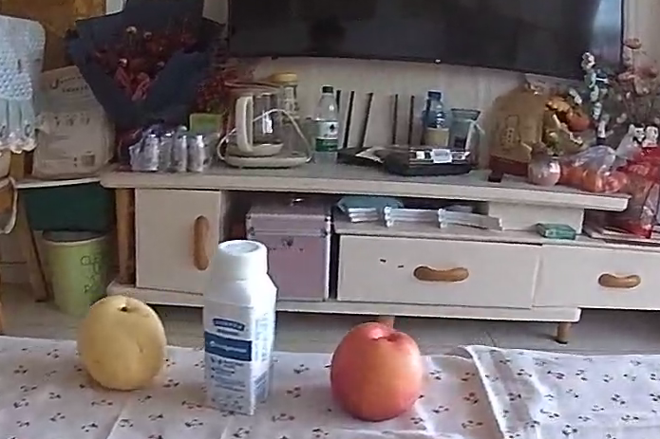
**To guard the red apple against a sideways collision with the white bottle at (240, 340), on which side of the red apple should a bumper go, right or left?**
Left.

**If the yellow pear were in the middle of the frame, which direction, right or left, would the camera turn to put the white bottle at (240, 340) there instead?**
Right.

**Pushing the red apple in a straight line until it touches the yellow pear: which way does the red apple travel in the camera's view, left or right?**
Left.

